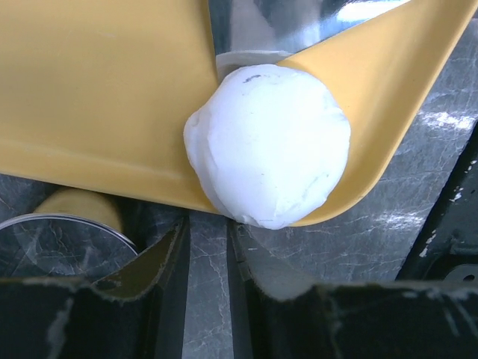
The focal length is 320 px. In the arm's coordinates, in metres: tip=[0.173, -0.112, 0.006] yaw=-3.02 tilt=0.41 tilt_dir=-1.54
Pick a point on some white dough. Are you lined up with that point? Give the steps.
White dough: pixel (268, 131)
Going straight down, the gripper lands at: (206, 218)
Gap right in the image ~ 0.020 m
Gap up in the image ~ 0.050 m
Image right, in the arm's axes = (cos(yaw), sin(yaw)) = (cos(-3.02), sin(-3.02)) = (-0.993, -0.121)
Image up, in the arm's axes = (-sin(yaw), cos(yaw)) = (0.121, -0.993)
Move = gap right * image right + gap up * image up = 0.020 * (-0.993, -0.121) + 0.050 * (0.121, -0.993) = (-0.014, -0.052) m
New position = tip + move = (0.173, -0.112) + (-0.014, -0.052) = (0.159, -0.164) m
Length of the move = sqrt((-0.014)**2 + (-0.052)**2) = 0.054 m
Lined up (within 0.02 m)? 0.054 >= 0.02, so no
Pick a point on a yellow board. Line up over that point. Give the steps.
Yellow board: pixel (48, 90)
Going straight down, the gripper lands at: (206, 218)
Gap right in the image ~ -0.056 m
Gap up in the image ~ 0.060 m
Image right, in the arm's axes = (cos(yaw), sin(yaw)) = (cos(-3.02), sin(-3.02)) = (-0.993, -0.121)
Image up, in the arm's axes = (-sin(yaw), cos(yaw)) = (0.121, -0.993)
Move = gap right * image right + gap up * image up = -0.056 * (-0.993, -0.121) + 0.060 * (0.121, -0.993) = (0.063, -0.053) m
New position = tip + move = (0.173, -0.112) + (0.063, -0.053) = (0.236, -0.165) m
Length of the move = sqrt(0.063**2 + (-0.053)**2) = 0.082 m
Already lined up (within 0.02 m)? 0.082 >= 0.02, so no
